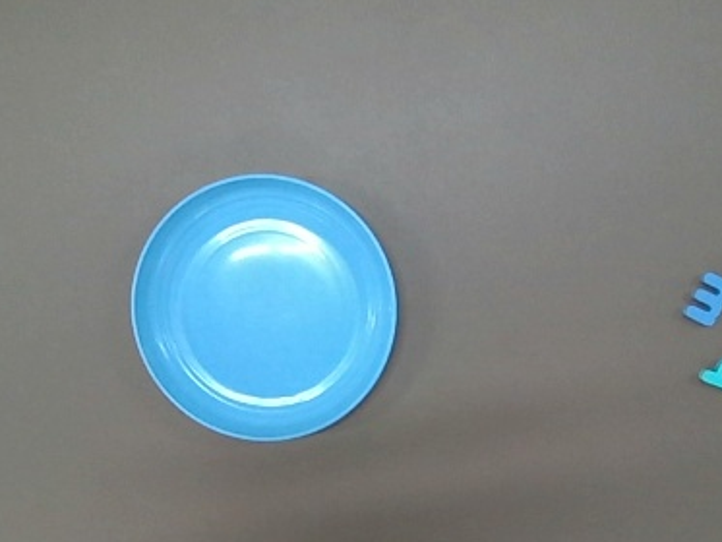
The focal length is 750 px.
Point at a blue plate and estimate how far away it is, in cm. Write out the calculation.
Pixel: (264, 285)
Opposite edges: (264, 175), (264, 440)
Size in pixels = 440 - 175 = 265 px
Physical size ≈ 19.7 cm
Depth = focal length · physical size / size in pixels = 750 · 19.7 / 265 = 55.8 cm
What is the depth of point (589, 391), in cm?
58.2
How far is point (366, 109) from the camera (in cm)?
55.3
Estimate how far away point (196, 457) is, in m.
0.598
